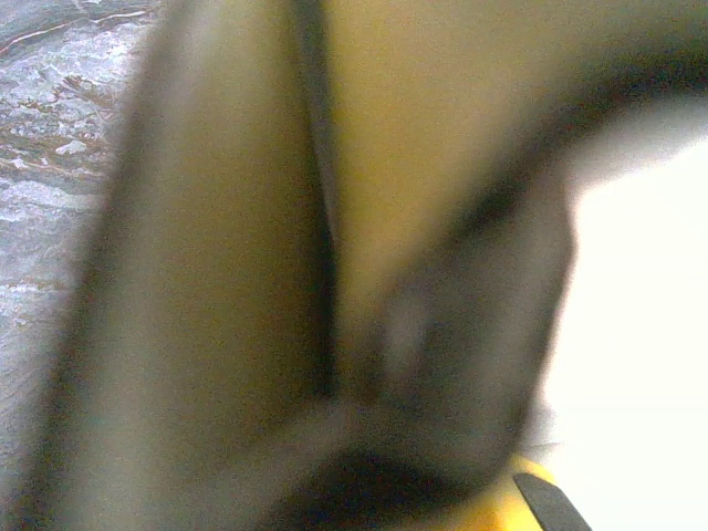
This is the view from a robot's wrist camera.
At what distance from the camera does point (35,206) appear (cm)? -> About 25.0 cm.
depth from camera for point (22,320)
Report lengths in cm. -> About 23.3 cm.
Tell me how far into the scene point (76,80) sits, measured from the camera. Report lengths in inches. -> About 11.0 in.
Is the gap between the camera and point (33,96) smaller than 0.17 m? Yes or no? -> No.
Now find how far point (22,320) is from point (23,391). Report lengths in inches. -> About 1.5 in.
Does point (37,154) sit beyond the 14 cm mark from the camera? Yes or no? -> Yes.
